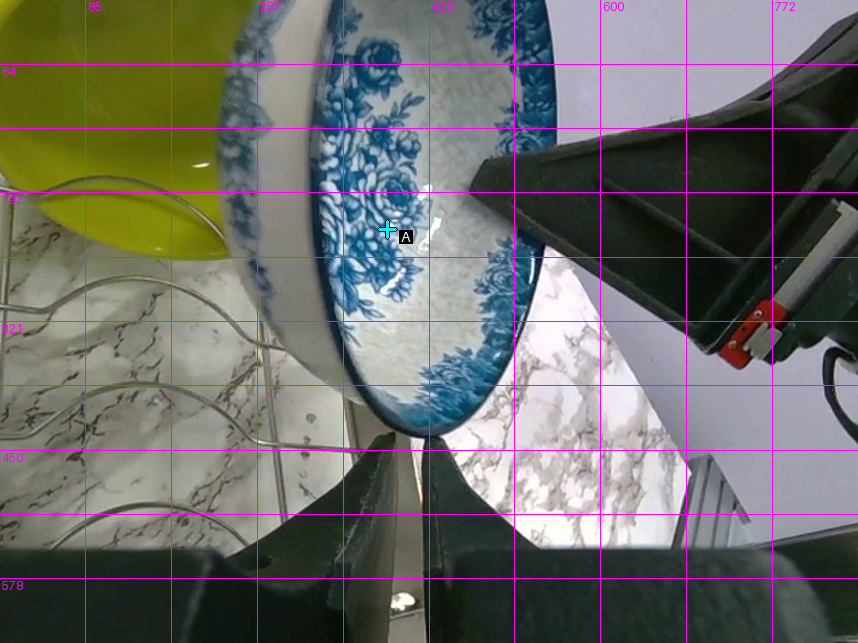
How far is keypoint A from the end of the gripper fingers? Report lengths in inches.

2.8 in

